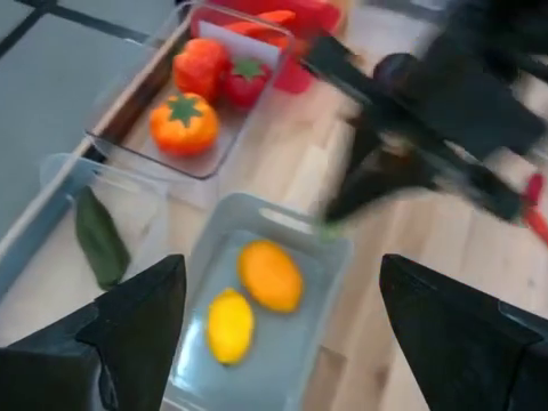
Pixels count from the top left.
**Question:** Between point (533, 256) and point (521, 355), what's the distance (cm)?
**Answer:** Around 47.5 cm.

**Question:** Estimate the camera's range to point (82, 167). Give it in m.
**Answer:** Its depth is about 0.386 m.

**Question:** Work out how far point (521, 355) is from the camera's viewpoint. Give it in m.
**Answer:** About 0.060 m from the camera.

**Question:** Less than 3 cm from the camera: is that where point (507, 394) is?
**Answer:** No

